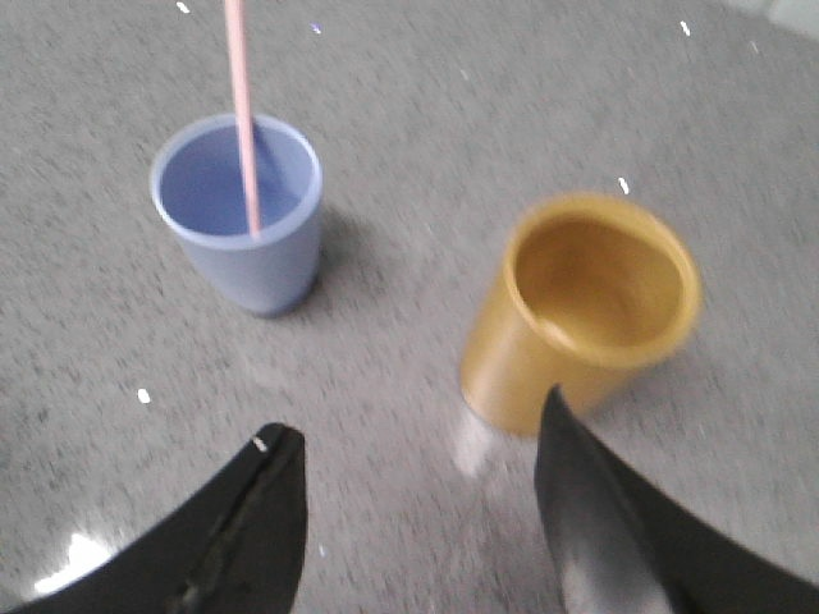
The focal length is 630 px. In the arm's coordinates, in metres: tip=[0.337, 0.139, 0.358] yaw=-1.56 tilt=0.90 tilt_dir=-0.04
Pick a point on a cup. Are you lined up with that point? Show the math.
Cup: pixel (265, 271)
Where the gripper would land if lowered straight down: (395, 595)
Error right in the picture ≈ -0.065 m
Error up in the picture ≈ 0.140 m
Picture right, in the arm's axes = (cos(yaw), sin(yaw)) = (cos(-1.56), sin(-1.56)) = (0.011, -1.000)
Picture up, in the arm's axes = (-sin(yaw), cos(yaw)) = (1.000, 0.011)
Move = error right × picture right + error up × picture up = -0.065 × (0.011, -1.000) + 0.140 × (1.000, 0.011) = (0.139, 0.067) m
Goal = tip + move = (0.337, 0.139) + (0.139, 0.067) = (0.476, 0.206) m
Distance to move = √(0.139² + 0.067²) = 0.154 m
Lined up (within 0.02 m)? 0.154 ≥ 0.02, so no
